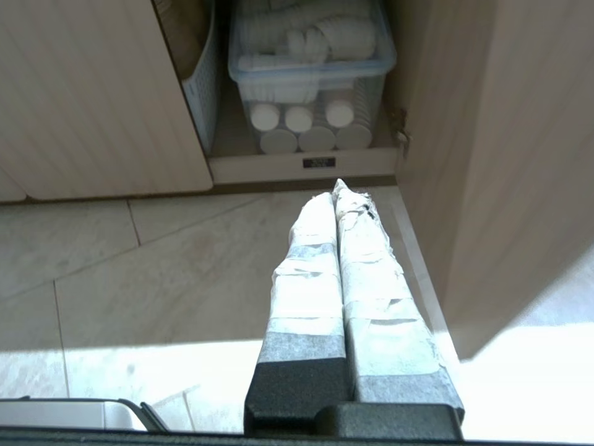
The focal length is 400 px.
<question>farther from camera: the spot at (563, 399) than the spot at (210, 157)? Write 1 for yes and 0 for no.</question>
<answer>0</answer>
<question>Which one is closer to the lens, the spot at (278, 62) or the spot at (91, 264), in this image?</question>
<answer>the spot at (278, 62)</answer>
<question>Ranking the spot at (427, 225) and the spot at (119, 27) by distance from the camera, which comes out farther?</question>
<answer>the spot at (427, 225)</answer>
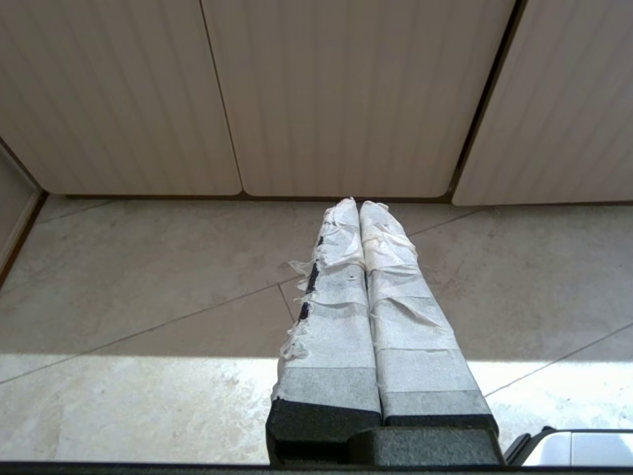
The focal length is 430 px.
<question>farther from camera: the spot at (330, 49) than the spot at (64, 243)? Write 1 for yes and 0 for no.</question>
<answer>0</answer>
<question>Which one is closer to the lens, the spot at (380, 33) or the spot at (542, 379), in this image?</question>
<answer>the spot at (380, 33)</answer>
<question>Ranking the spot at (446, 99) and the spot at (341, 30) by distance from the camera, which comes out farther?</question>
<answer>the spot at (446, 99)</answer>
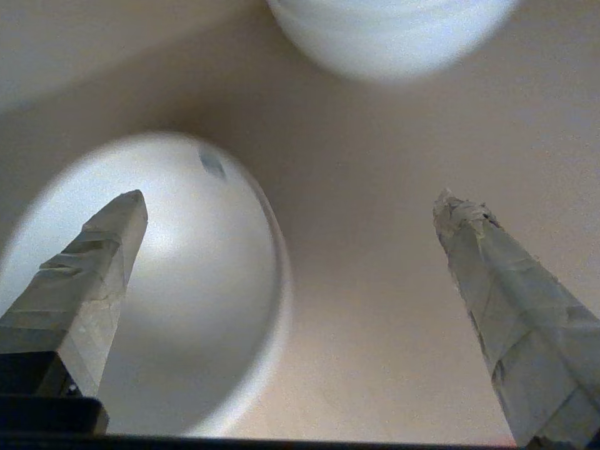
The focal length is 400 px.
<question>farther from camera: the spot at (431, 90) than the spot at (345, 329)? Write 1 for yes and 0 for no.</question>
<answer>1</answer>
<question>Which one is closer to the lens, the spot at (432, 271) or the spot at (94, 120), in this image?</question>
<answer>the spot at (432, 271)</answer>
<question>Ranking the spot at (151, 164) and the spot at (42, 165) by distance from the camera, which comes out farther?</question>
<answer>the spot at (42, 165)</answer>
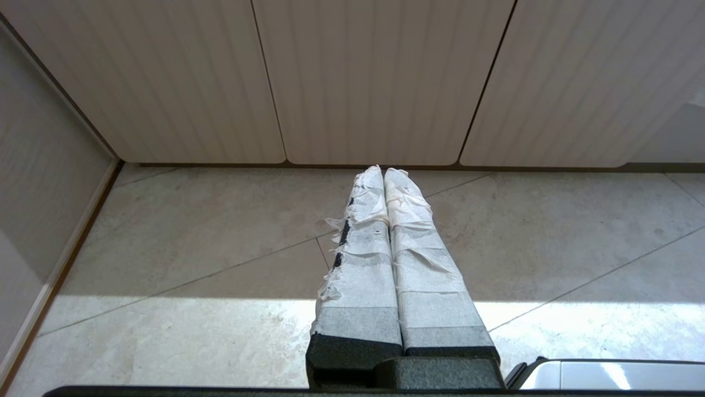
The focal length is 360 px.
<question>farther from camera: the spot at (210, 360) than the spot at (158, 246)? Write 1 for yes and 0 for no.</question>
<answer>0</answer>
<question>Ranking the spot at (557, 328) and the spot at (522, 239) by distance from the camera, which comes out farther?</question>
<answer>the spot at (522, 239)</answer>
